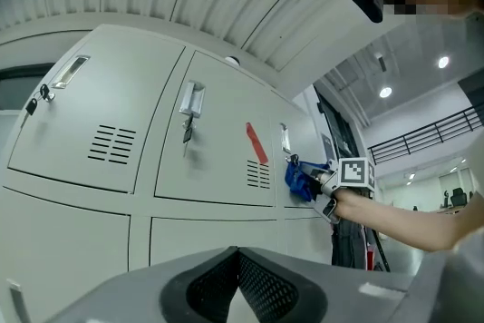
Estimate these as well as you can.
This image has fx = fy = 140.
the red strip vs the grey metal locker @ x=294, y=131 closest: the red strip
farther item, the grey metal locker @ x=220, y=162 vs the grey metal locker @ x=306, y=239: the grey metal locker @ x=306, y=239
